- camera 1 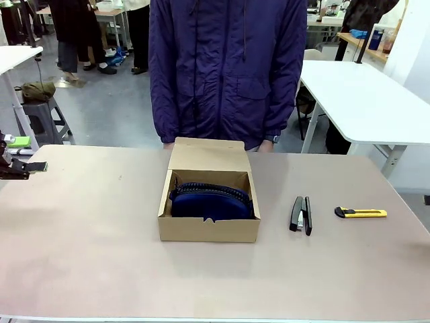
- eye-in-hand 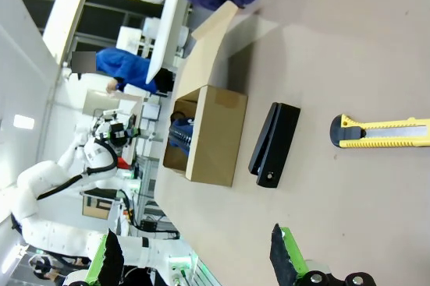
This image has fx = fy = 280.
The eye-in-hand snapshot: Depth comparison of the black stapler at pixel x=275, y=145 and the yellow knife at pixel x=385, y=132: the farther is the black stapler.
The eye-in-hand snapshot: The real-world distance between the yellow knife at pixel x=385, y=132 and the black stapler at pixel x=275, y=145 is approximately 0.173 m.
